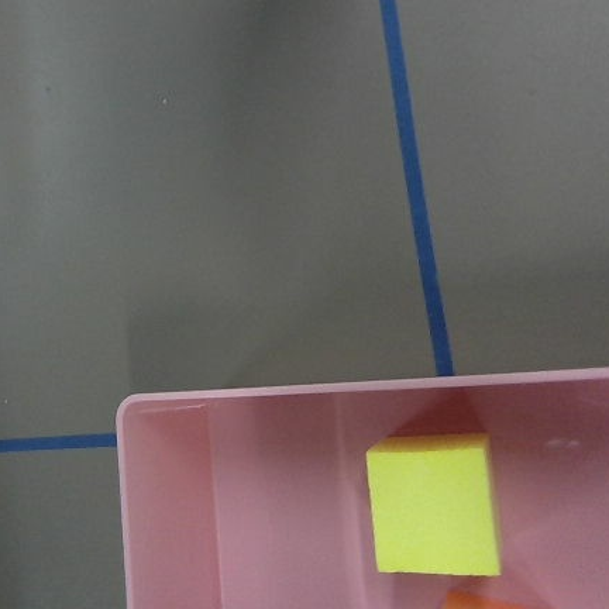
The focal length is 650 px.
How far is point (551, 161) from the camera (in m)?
0.385
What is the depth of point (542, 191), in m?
0.386
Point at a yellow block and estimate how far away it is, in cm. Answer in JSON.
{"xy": [429, 482], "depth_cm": 34.1}
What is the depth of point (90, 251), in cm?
51.6
